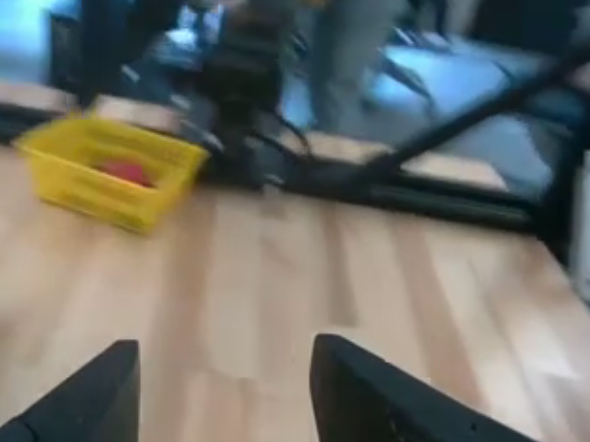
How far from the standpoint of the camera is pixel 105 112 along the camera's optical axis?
786 mm

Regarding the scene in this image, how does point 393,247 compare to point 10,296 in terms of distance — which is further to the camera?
point 393,247

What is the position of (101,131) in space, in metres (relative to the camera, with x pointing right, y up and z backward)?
(-0.204, 0.095, -0.629)

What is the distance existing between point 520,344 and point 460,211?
7.96 inches

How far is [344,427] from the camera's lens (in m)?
0.09

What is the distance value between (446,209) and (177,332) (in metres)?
0.38

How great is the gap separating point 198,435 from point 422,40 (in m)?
3.61

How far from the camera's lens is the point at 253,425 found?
1.346 feet

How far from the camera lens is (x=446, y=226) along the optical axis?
720mm

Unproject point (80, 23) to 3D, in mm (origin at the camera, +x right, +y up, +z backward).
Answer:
(-111, 103, -309)

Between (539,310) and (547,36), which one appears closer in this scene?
(539,310)

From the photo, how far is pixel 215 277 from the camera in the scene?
54.0 centimetres

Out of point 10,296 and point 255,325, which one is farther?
point 255,325

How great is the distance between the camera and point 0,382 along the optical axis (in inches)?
15.05

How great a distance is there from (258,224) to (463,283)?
0.20m

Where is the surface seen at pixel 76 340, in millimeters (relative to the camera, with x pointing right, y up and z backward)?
(-162, -89, -433)

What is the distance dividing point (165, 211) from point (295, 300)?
0.540 ft

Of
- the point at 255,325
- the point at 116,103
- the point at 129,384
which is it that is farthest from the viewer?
the point at 116,103

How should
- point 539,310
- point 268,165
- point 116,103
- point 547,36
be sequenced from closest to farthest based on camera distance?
point 539,310, point 268,165, point 116,103, point 547,36

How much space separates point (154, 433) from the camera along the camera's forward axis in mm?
382

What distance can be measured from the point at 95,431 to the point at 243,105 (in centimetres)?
61.3

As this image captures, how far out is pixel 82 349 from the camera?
0.43m

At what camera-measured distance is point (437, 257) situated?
2.160ft
